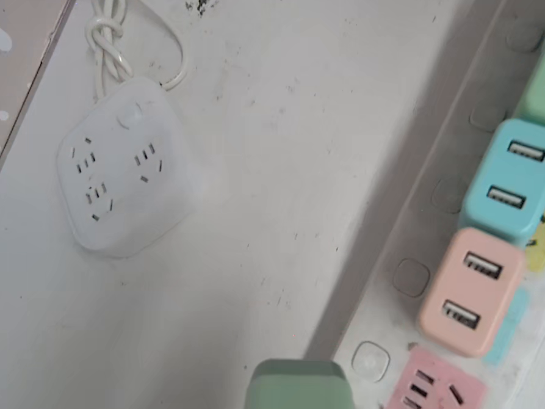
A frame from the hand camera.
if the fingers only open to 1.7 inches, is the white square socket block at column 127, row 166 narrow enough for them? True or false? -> false
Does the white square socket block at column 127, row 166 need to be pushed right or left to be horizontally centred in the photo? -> right
